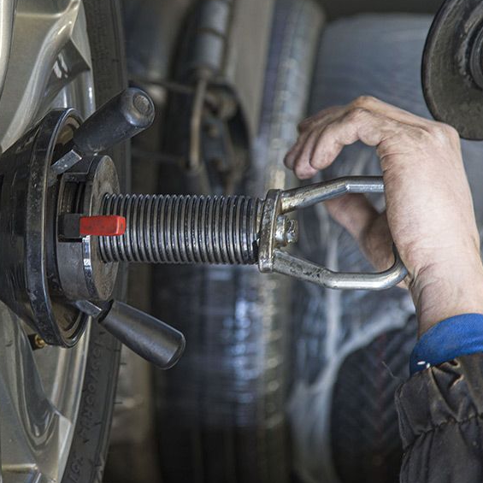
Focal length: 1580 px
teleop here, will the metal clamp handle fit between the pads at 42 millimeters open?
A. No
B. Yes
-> A
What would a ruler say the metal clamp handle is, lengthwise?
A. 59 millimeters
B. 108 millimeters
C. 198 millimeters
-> B
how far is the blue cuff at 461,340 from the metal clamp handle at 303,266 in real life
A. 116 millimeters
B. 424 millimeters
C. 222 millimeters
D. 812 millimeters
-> A
